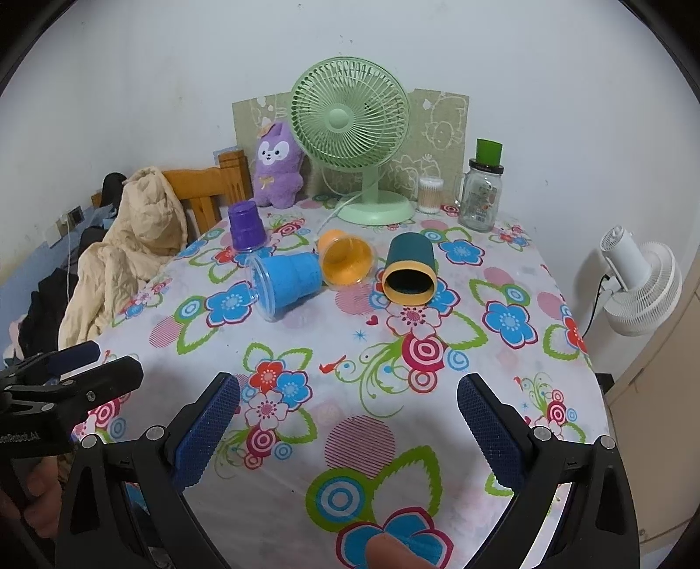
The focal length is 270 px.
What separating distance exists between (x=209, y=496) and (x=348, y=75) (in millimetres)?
556

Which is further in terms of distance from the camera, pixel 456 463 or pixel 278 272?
pixel 278 272

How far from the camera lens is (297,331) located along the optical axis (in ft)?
1.00

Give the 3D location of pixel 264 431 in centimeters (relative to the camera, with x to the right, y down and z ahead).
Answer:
(-7.4, 11.8, 21.2)

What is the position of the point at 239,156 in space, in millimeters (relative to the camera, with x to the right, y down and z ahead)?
(-288, -382, 604)

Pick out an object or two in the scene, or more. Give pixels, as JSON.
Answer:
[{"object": "green cup", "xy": [410, 274]}]

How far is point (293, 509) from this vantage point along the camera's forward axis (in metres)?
0.16

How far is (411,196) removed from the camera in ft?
2.04

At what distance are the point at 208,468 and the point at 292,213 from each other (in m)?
0.53

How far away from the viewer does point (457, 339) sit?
0.28 meters

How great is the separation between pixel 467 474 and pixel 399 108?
0.47 metres

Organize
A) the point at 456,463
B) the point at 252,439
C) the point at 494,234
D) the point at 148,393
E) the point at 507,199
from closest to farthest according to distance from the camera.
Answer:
the point at 456,463, the point at 252,439, the point at 148,393, the point at 494,234, the point at 507,199

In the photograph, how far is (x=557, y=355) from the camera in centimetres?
25.1

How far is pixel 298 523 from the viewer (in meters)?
0.15

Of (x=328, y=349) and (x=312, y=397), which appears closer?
(x=312, y=397)

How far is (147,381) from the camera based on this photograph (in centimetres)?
24.4

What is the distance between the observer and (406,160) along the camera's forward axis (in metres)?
0.57

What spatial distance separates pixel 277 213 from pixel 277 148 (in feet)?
0.52
